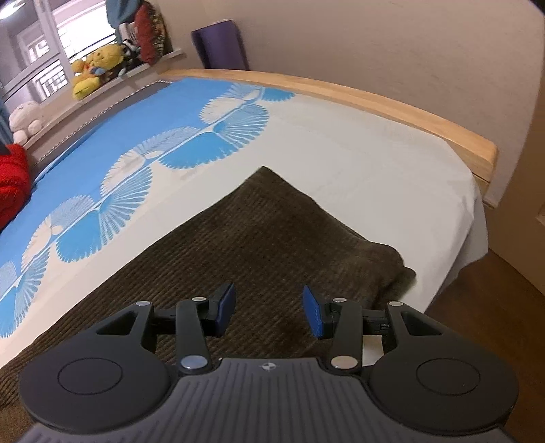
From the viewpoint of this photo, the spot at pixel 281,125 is 48.1 cm away.
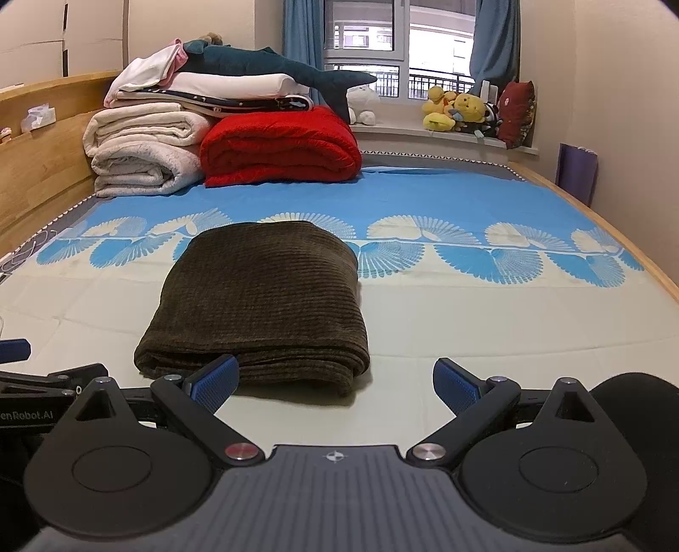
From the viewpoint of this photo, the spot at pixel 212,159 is 103.6 cm away.
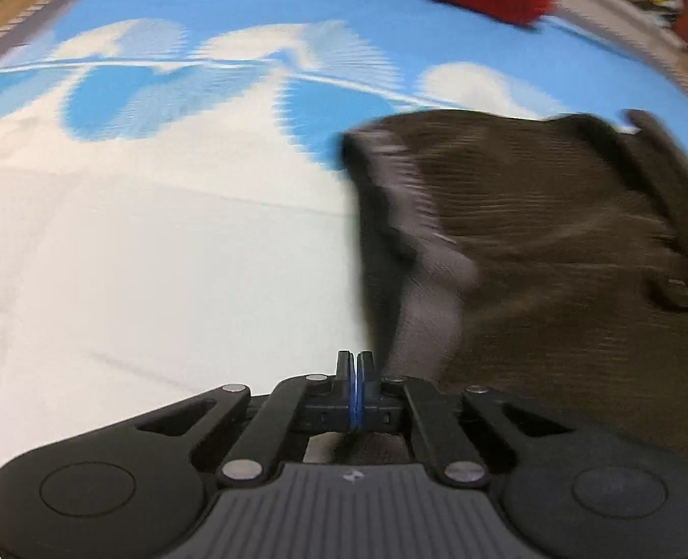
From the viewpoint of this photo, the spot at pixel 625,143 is 31.5 cm away.
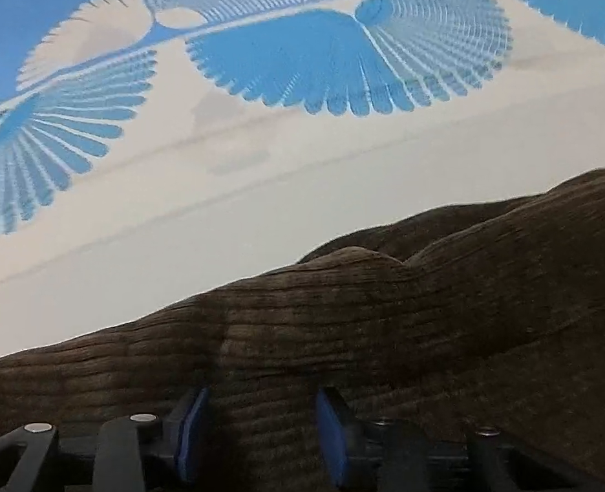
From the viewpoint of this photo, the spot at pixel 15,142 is 31.6 cm away.
